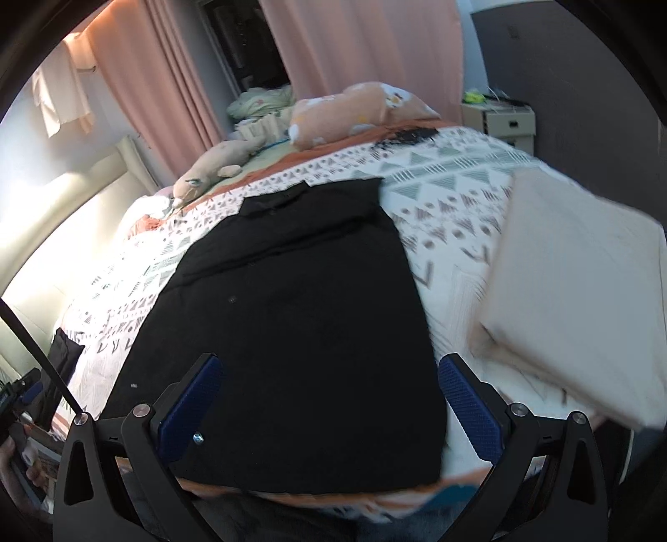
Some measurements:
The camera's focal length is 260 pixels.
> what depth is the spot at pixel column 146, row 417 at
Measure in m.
0.058
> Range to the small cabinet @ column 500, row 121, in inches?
40.3
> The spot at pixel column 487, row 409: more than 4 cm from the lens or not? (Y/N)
Y
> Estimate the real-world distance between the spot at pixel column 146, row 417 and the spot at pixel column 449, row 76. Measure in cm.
189.3
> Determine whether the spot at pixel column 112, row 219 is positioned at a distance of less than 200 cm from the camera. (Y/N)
Y
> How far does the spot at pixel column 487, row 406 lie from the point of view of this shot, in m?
0.066
